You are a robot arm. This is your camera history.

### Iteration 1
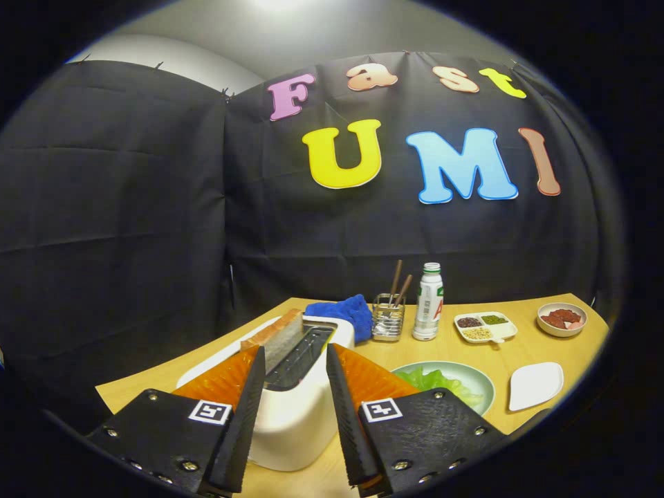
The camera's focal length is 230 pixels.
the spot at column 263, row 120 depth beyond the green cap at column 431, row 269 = 0.437m
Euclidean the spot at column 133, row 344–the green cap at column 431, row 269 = 1.051m

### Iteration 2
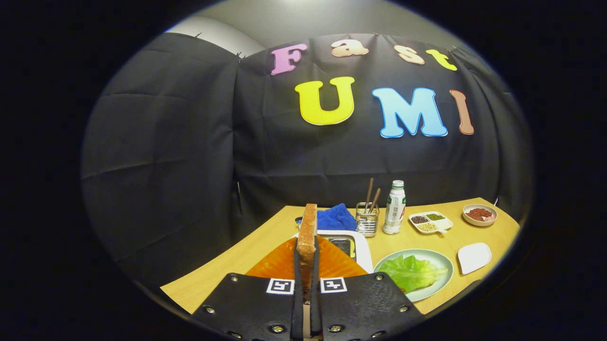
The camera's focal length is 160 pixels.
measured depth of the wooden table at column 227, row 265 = 0.326m
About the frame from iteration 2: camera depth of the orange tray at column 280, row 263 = 0.092m

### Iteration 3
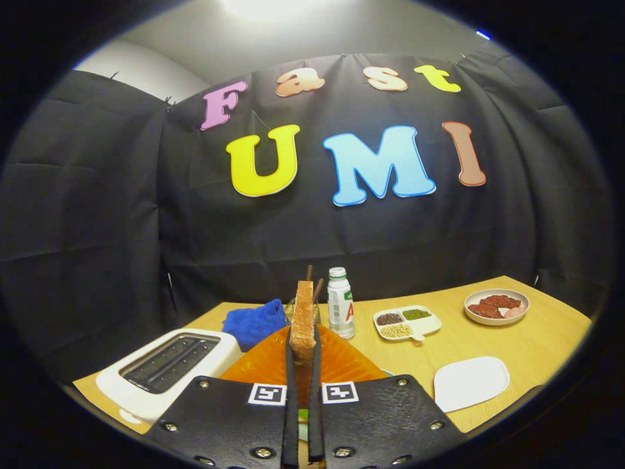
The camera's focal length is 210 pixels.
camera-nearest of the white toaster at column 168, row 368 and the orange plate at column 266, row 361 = the orange plate
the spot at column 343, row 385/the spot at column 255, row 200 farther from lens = the spot at column 255, row 200

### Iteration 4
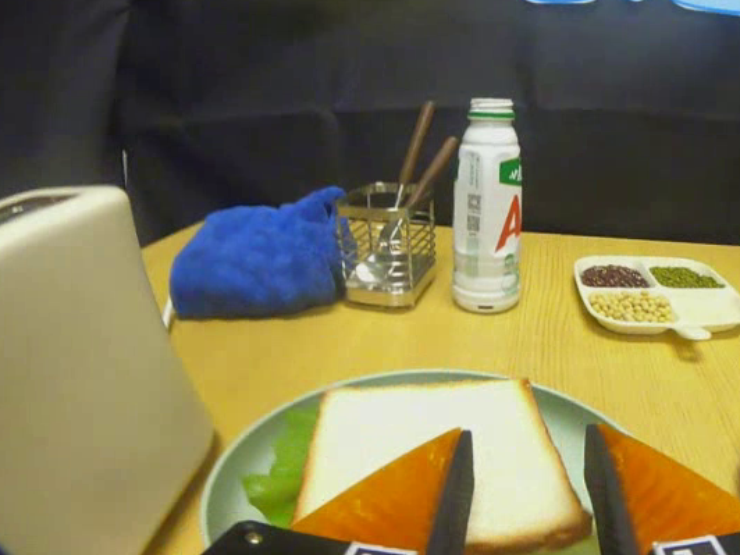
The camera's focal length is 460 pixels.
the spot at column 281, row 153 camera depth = 0.739m
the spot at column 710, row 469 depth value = 0.174m
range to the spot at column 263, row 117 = 0.729m

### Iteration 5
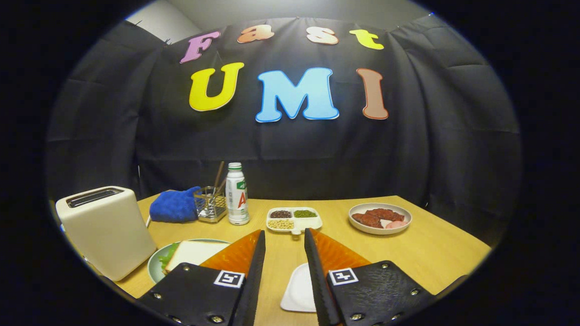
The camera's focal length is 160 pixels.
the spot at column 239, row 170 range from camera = 0.444m
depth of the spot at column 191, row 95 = 0.693m
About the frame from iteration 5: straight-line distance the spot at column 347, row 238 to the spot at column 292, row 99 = 0.628m
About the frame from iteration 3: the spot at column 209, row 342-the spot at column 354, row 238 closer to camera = the spot at column 209, row 342
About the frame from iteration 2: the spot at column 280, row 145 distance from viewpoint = 0.813m
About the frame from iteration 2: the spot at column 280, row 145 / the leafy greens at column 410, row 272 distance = 0.828m
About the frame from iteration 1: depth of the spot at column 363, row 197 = 0.775m
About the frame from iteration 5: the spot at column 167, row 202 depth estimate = 0.413m
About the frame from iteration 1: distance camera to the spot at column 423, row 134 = 0.661m
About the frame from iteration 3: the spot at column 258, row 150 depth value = 0.773m
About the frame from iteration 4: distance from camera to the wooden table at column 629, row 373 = 0.279m
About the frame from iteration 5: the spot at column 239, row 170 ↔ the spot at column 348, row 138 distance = 0.470m
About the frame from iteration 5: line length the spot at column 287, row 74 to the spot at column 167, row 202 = 0.769m
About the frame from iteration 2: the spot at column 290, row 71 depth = 0.730m
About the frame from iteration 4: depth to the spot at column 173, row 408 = 0.216m
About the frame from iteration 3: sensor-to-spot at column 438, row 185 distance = 0.629m
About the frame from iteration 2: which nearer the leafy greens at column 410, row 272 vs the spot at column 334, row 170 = the leafy greens at column 410, row 272
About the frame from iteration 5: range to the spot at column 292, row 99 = 0.657m
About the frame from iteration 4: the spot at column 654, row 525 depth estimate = 0.071m
